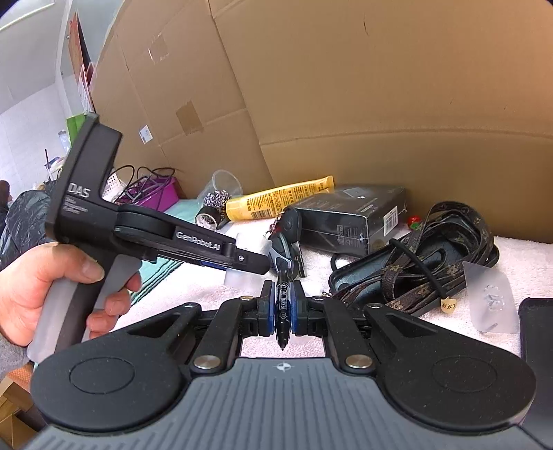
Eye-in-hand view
**Question:** i need the depth for pixel [479, 276]
(in mm) Leave out the unit.
**Answer:** 151

**Question:** Which is farther away in this picture, pixel [310, 66] or pixel [69, 133]?
**Answer:** pixel [69, 133]

**Question:** How much farther from the camera is pixel [193, 200] than pixel [496, 294] in mm? Leave out the unit.
**Answer:** 434

**Question:** Pixel [225, 157] closer than 1000 millimeters to the lens? Write 1 for yes and 0 for no.
**Answer:** 1

**Question:** Judging from the image, how far is pixel [69, 133] from pixel [310, 66] in mm? Leave out the unit.
**Answer:** 1117

**Question:** depth of pixel [412, 216]
(in mm) Leave out the unit.
**Answer:** 264

